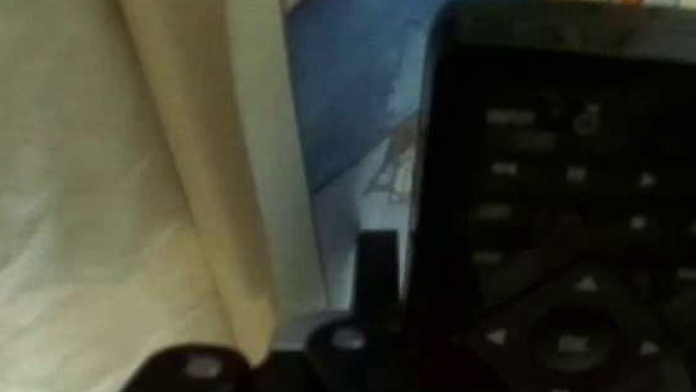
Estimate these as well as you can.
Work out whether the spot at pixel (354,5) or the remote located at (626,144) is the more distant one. My answer is the spot at pixel (354,5).
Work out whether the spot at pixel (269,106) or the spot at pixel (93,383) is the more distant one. My answer is the spot at pixel (93,383).
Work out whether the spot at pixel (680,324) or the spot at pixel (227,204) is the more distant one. My answer is the spot at pixel (227,204).
